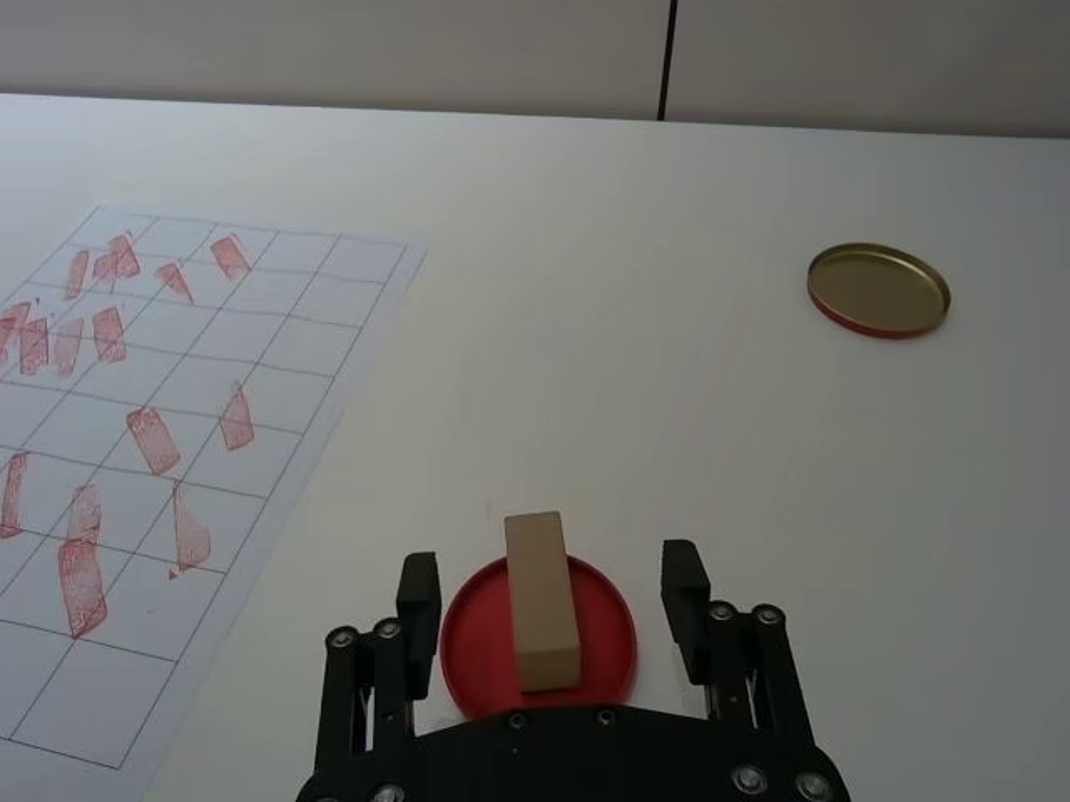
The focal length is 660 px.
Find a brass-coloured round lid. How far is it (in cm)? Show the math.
Location: (878, 291)
Edge pixels: (808, 271), (946, 310)
Span in the image = sqrt((946 - 808)^2 + (310 - 271)^2) = 143 px
Real span: about 6.4 cm
Distance from the camera = focal length * real span / span in the image = 660 * 6.4 / 143 = 29.5 cm
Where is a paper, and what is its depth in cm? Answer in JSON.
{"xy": [184, 358], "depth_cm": 31.0}
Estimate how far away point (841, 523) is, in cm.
24.9
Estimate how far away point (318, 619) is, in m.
0.233
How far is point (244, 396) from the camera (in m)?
0.296
